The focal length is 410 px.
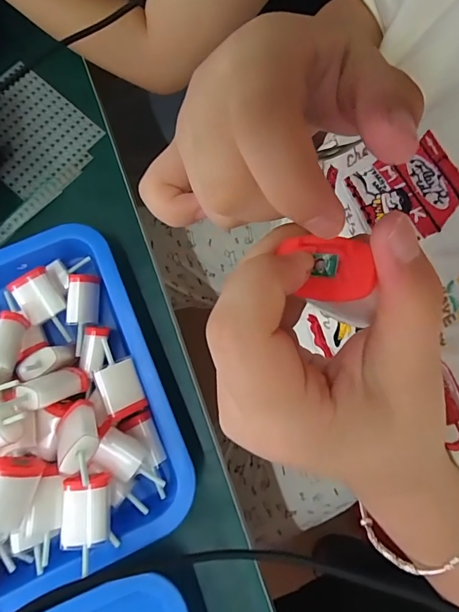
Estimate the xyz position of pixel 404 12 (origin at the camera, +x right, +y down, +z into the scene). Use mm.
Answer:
(96, -163, 194)

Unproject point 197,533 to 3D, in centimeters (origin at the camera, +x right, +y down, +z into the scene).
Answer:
(-2.5, 17.9, 37.1)

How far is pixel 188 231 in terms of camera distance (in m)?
0.557

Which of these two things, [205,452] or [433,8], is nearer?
[433,8]

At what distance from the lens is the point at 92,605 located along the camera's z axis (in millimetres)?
335

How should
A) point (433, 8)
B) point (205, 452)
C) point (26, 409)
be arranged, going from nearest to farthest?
point (433, 8) → point (26, 409) → point (205, 452)

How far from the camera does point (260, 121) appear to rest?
3.58 inches

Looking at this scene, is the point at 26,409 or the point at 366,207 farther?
the point at 26,409

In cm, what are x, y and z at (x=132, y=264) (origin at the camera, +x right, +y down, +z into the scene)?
(-9.4, -4.7, 40.0)

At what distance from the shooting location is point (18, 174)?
40.1cm

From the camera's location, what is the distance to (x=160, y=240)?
567 millimetres

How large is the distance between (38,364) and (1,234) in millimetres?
144

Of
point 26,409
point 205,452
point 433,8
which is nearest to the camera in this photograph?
point 433,8

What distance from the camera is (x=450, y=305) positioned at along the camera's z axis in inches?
7.25

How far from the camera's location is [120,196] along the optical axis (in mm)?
408

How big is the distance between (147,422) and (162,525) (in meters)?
0.074

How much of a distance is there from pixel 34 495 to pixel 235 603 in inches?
7.05

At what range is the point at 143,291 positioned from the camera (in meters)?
0.393

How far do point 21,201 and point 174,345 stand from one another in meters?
0.210

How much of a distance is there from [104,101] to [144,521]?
72.7 cm

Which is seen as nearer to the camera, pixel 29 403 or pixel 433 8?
pixel 433 8

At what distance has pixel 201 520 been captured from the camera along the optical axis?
374 mm
